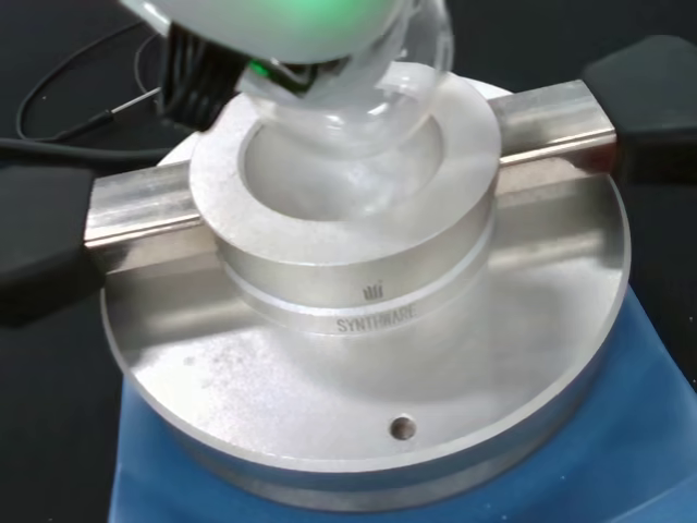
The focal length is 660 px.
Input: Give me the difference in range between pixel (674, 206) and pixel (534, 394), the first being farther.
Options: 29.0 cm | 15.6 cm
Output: 15.6 cm
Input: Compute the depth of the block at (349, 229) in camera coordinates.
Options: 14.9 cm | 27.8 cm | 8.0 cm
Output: 14.9 cm
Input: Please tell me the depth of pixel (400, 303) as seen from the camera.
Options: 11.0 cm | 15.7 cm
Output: 15.7 cm
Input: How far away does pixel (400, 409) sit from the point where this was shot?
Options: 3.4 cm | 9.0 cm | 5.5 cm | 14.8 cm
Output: 14.8 cm
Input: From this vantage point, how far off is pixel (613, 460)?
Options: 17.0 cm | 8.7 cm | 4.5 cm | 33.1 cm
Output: 17.0 cm
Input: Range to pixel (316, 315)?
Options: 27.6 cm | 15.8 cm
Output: 15.8 cm
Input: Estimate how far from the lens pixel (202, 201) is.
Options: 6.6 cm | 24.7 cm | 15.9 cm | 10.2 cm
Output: 15.9 cm
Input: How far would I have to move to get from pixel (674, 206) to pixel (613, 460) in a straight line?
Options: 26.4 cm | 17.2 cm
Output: 17.2 cm
